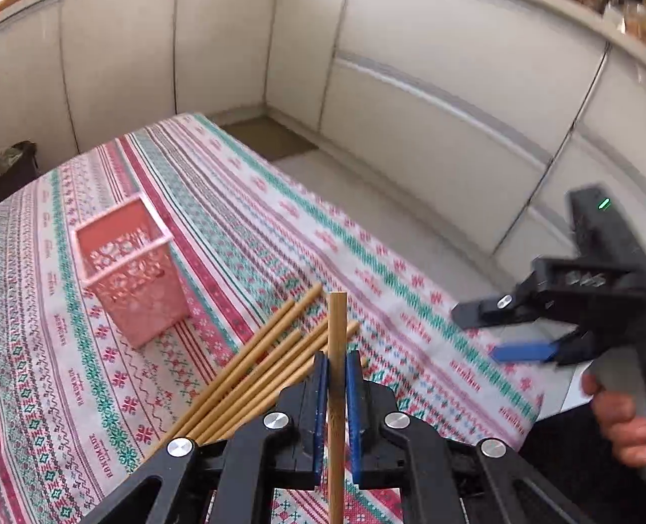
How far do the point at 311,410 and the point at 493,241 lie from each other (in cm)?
81.5

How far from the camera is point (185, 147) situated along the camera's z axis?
461mm

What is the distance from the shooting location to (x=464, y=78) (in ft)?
1.95

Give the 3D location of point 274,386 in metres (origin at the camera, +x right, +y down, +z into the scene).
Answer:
(-0.040, 0.100, 0.233)

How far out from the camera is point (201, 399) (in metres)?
0.22

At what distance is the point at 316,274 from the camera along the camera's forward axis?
318 millimetres

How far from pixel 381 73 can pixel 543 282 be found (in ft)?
2.83

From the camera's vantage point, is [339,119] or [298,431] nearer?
[298,431]

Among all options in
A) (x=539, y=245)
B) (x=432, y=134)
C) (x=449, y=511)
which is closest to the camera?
(x=449, y=511)

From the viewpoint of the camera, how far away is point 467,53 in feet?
1.81

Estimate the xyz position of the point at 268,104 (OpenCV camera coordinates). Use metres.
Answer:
(-0.249, -0.703, 1.235)

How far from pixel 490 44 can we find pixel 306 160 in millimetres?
746

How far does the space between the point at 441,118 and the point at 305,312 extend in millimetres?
674

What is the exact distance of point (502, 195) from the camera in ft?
2.18

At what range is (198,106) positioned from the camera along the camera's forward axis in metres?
1.04

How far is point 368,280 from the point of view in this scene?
32.2 centimetres

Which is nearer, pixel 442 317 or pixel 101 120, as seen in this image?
pixel 442 317

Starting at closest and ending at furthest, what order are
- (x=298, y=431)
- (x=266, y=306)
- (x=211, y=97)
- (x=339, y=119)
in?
(x=298, y=431), (x=266, y=306), (x=339, y=119), (x=211, y=97)

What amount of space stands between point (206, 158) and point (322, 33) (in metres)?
0.74

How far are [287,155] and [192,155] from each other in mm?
692

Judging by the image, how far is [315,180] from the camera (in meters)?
1.01

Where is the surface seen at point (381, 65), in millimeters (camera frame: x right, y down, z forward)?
(158, -572, 750)

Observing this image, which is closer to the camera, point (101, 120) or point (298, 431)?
point (298, 431)
